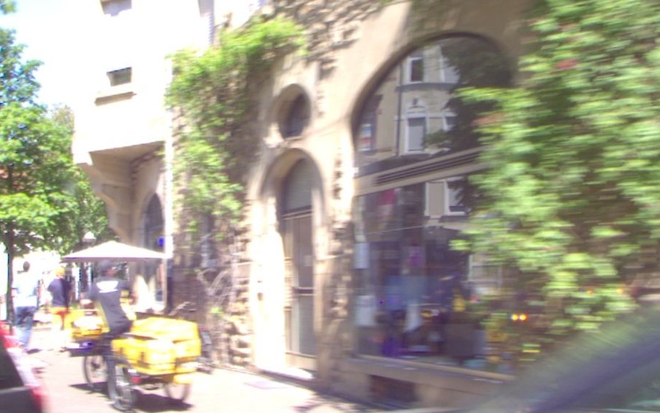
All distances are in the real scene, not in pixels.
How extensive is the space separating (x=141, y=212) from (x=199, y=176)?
465 cm

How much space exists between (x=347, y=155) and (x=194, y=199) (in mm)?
4021

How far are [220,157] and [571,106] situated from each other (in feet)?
23.0

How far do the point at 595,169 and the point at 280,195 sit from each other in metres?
5.72

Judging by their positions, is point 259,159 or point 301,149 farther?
point 259,159

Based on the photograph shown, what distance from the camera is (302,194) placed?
1061cm

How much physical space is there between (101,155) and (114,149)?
78 centimetres

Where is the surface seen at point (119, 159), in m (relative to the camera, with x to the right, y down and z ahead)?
(-4.96, -1.08, 16.51)

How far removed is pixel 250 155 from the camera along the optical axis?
11518 mm

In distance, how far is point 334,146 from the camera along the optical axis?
9.40 meters

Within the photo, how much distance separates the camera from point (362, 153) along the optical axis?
9.42 meters

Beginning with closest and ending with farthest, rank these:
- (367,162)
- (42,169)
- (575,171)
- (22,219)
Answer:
(575,171) < (367,162) < (22,219) < (42,169)

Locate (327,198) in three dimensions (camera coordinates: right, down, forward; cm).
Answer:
(-7, -9, 958)

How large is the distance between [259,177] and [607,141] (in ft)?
20.3

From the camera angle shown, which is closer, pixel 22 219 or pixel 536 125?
pixel 536 125

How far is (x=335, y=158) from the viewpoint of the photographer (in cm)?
939

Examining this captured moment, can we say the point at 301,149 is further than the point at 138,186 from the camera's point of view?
No

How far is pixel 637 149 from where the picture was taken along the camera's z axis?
16.8 feet

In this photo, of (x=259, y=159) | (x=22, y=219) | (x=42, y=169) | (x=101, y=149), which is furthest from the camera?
(x=42, y=169)

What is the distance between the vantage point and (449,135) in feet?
35.7

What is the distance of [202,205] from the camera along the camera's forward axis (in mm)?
11360

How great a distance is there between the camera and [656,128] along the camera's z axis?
16.9 ft

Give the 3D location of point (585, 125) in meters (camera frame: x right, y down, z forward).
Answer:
(1.98, -0.58, 6.09)
